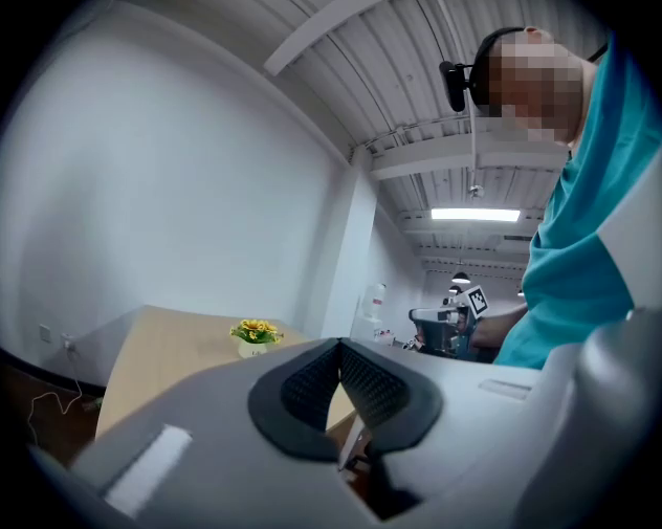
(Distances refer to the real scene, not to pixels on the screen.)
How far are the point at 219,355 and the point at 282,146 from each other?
4.999 ft

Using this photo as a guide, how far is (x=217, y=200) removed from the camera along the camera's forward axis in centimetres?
85.9

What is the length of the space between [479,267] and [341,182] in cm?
569.0

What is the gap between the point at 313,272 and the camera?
5.125 feet

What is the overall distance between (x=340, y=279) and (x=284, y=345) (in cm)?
85.3

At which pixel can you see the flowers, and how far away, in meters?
[255, 332], 0.583 meters

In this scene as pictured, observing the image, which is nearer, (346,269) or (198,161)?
(198,161)

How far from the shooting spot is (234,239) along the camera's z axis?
98.1cm

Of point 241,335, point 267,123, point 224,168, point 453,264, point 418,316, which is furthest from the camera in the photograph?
point 453,264

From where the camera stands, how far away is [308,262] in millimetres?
1500

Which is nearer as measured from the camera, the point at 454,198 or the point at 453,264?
the point at 454,198

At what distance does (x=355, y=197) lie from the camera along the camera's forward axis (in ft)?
5.271

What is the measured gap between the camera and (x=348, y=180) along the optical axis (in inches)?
66.01

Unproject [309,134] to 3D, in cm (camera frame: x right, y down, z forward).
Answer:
(-22.2, -132.1, 133.2)

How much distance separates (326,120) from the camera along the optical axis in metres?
1.328

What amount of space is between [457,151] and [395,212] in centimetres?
180.8

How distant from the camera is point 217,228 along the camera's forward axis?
2.909 ft

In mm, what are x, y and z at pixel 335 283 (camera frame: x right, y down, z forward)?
(44, 178, 1476)
